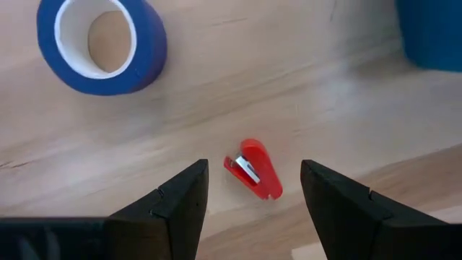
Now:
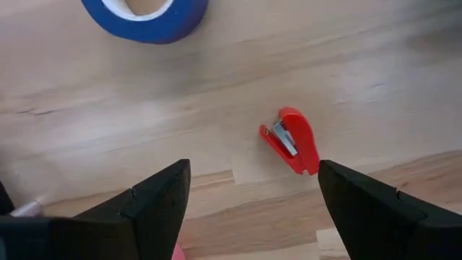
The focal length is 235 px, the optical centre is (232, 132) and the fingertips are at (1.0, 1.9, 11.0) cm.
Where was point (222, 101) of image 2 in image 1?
[188, 138]
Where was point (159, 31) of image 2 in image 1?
[122, 85]
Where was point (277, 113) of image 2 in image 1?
[239, 145]
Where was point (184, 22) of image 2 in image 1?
[145, 75]
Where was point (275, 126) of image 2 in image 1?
[237, 158]
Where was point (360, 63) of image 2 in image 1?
[310, 93]
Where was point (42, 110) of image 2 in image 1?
[17, 163]
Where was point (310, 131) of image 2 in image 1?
[269, 160]
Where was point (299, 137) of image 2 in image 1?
[259, 166]
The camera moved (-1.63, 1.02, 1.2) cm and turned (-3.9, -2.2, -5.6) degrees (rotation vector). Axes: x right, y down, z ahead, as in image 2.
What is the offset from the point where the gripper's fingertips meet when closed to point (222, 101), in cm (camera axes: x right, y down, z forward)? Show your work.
Match in image 1: (188, 138)
Lens distortion: small
Without the rotation = (188, 138) rotated by (3.9, 2.2, 5.6) degrees = (198, 118)
Parallax in x = 198 - 222 = -24 px
Pixels from centre = 198 - 232 = -34 px
Depth = (focal length * move right - pixels from centre * move ahead) / parallax = (235 * (-1.63) - (-34) * 1.2) / (-24) = (-383.05 - (-40.8)) / (-24) = -342.25 / (-24) = 14.3 cm
Right of the camera = (x - centre x) * depth / focal length = (222 - 232) * 14.3 / 235 = -0.6 cm
Down from the camera = (y - centre y) * depth / focal length = (101 - 132) * 14.3 / 235 = -1.9 cm
From the fingertips = (right, down, depth) - fingertips = (-0.6, -1.9, 14.3) - (1.0, 1.9, 11.0) = (-1.6, -3.8, 3.3) cm
If I closed now, would that point be between the fingertips? no
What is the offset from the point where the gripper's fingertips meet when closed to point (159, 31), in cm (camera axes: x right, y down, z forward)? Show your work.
Match in image 1: (122, 85)
Lens distortion: small
Without the rotation = (122, 85) rotated by (3.9, 2.2, 5.6) degrees = (137, 59)
Parallax in y = 59 - 31 = 28 px
Pixels from centre = 59 - 132 = -73 px
Depth = (focal length * move down - pixels from centre * move ahead) / parallax = (235 * 1.02 - (-73) * 1.2) / 28 = (239.7 - (-87.6)) / 28 = 327.3 / 28 = 11.7 cm
Right of the camera = (x - centre x) * depth / focal length = (159 - 232) * 11.7 / 235 = -3.6 cm
Down from the camera = (y - centre y) * depth / focal length = (31 - 132) * 11.7 / 235 = -5.0 cm
From the fingertips = (right, down, depth) - fingertips = (-3.6, -5.0, 11.7) - (1.0, 1.9, 11.0) = (-4.6, -6.9, 0.7) cm
If I closed now, would that point be between the fingertips? no
